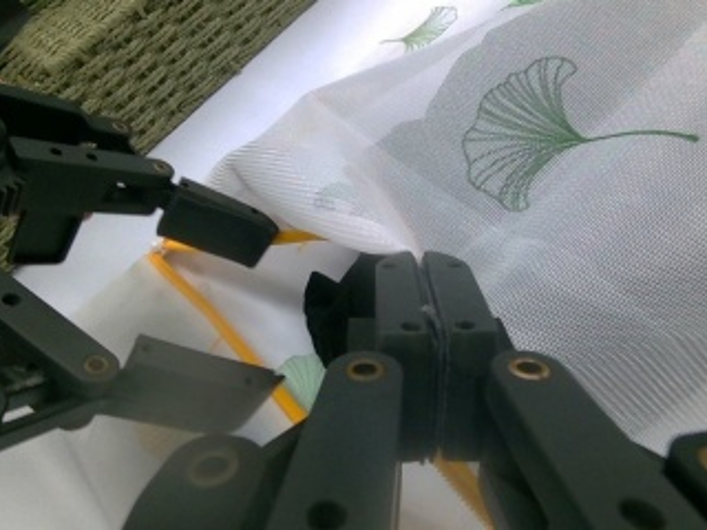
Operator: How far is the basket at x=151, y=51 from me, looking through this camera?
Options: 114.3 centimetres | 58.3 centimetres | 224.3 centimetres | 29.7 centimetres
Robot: 29.7 centimetres
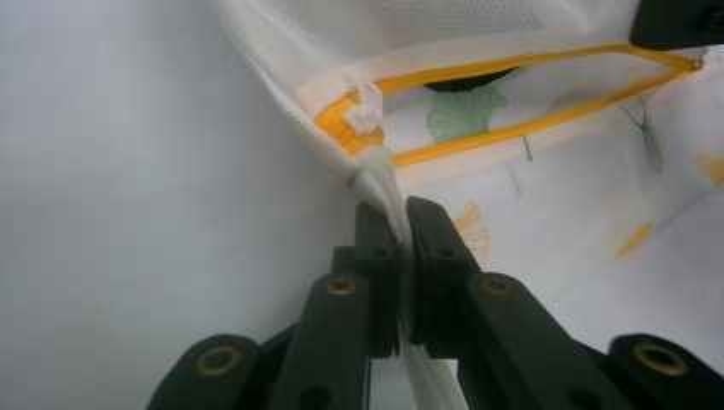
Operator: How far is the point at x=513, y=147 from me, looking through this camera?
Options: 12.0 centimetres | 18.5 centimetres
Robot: 18.5 centimetres
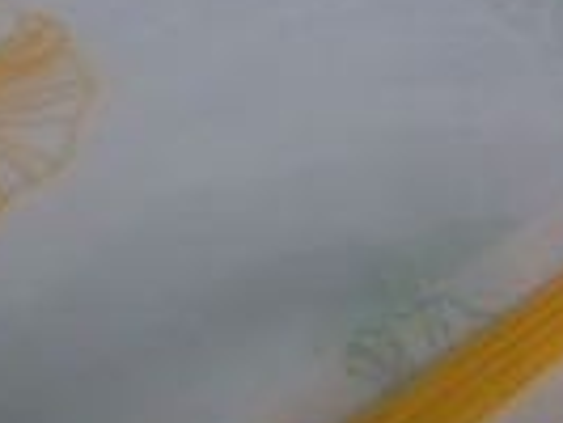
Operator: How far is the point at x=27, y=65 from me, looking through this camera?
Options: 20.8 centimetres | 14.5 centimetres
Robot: 14.5 centimetres
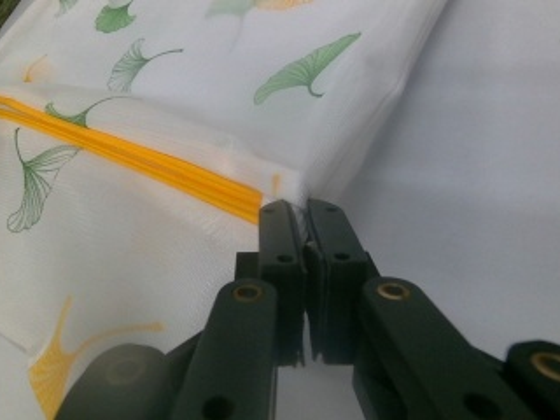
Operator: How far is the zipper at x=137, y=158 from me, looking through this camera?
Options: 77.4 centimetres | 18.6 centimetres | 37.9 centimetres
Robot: 18.6 centimetres
